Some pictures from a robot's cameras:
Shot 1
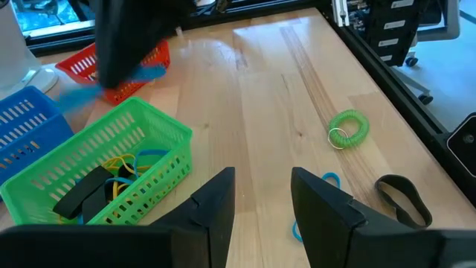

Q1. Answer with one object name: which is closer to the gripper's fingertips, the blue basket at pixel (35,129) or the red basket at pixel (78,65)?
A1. the blue basket

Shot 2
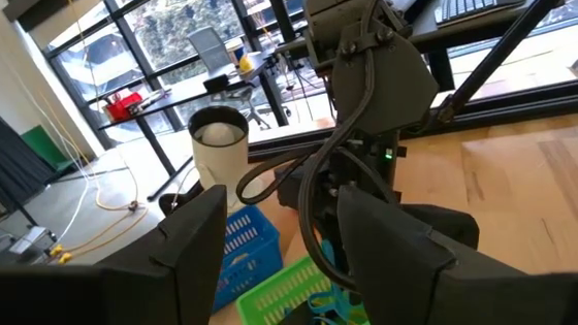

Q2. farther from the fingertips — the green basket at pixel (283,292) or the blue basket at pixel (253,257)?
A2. the blue basket

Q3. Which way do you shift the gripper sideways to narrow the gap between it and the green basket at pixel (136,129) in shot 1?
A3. left

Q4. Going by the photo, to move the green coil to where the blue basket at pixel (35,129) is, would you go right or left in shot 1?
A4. left

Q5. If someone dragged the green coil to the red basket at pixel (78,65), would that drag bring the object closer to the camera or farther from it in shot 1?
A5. farther

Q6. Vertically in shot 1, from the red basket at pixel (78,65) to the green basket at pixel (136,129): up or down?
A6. down

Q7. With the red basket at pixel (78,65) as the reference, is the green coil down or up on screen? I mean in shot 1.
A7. down

